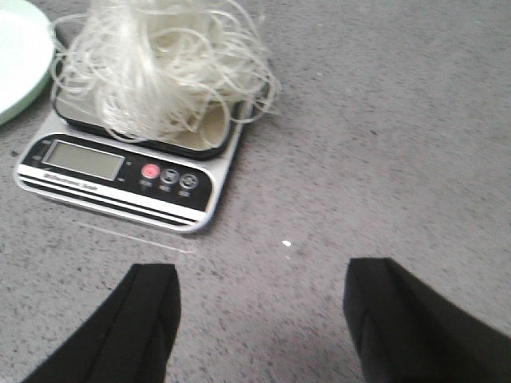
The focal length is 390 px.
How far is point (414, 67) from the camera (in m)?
0.399
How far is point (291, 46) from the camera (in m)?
0.404
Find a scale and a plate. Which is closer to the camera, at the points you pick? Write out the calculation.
Scale: at (153, 183), depth ~ 28.6 cm
Plate: at (27, 49), depth ~ 36.6 cm
Depths: 28.6 < 36.6
Answer: scale
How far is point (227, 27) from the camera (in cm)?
27.2
